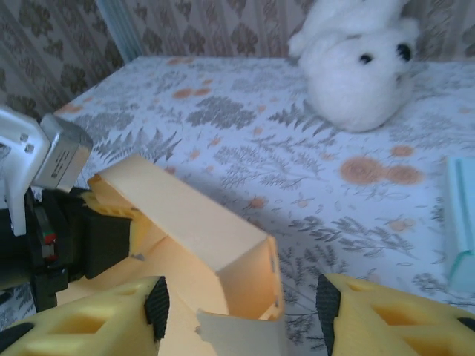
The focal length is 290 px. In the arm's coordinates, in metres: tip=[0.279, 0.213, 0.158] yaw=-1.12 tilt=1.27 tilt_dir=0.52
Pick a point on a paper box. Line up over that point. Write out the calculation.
Paper box: at (218, 262)
Where the gripper would land: (264, 335)
Offset right in the picture ≈ -0.018 m
Offset up in the picture ≈ 0.031 m
Picture right, in the arm's axes = (cos(yaw), sin(yaw)) = (cos(-1.12), sin(-1.12)) = (0.436, -0.900)
Picture up, in the arm's axes = (-sin(yaw), cos(yaw)) = (0.900, 0.436)
Move = offset right × picture right + offset up × picture up = -0.018 × (0.436, -0.900) + 0.031 × (0.900, 0.436) = (0.020, 0.030) m
New position = tip + move = (0.279, 0.213) + (0.020, 0.030) = (0.299, 0.243) m
Length of the move = √(0.020² + 0.030²) = 0.036 m
Already lined up (within 0.02 m)? 0.036 ≥ 0.02, so no
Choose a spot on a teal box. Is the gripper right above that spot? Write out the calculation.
Teal box: at (459, 199)
Where the gripper would land: (264, 335)
Offset right in the picture ≈ 0.150 m
Offset up in the picture ≈ 0.106 m
Picture right, in the arm's axes = (cos(yaw), sin(yaw)) = (cos(-1.12), sin(-1.12)) = (0.436, -0.900)
Picture up, in the arm's axes = (-sin(yaw), cos(yaw)) = (0.900, 0.436)
Move = offset right × picture right + offset up × picture up = 0.150 × (0.436, -0.900) + 0.106 × (0.900, 0.436) = (0.161, -0.089) m
New position = tip + move = (0.279, 0.213) + (0.161, -0.089) = (0.440, 0.124) m
Length of the move = √(0.161² + (-0.089)²) = 0.184 m
Lined up (within 0.02 m)? 0.184 ≥ 0.02, so no
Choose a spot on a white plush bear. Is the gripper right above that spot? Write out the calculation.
White plush bear: at (357, 73)
Where the gripper would land: (264, 335)
Offset right in the picture ≈ 0.117 m
Offset up in the picture ≈ 0.261 m
Picture right, in the arm's axes = (cos(yaw), sin(yaw)) = (cos(-1.12), sin(-1.12)) = (0.436, -0.900)
Picture up, in the arm's axes = (-sin(yaw), cos(yaw)) = (0.900, 0.436)
Move = offset right × picture right + offset up × picture up = 0.117 × (0.436, -0.900) + 0.261 × (0.900, 0.436) = (0.286, 0.008) m
New position = tip + move = (0.279, 0.213) + (0.286, 0.008) = (0.565, 0.221) m
Length of the move = √(0.286² + 0.008²) = 0.286 m
Lined up (within 0.02 m)? 0.286 ≥ 0.02, so no
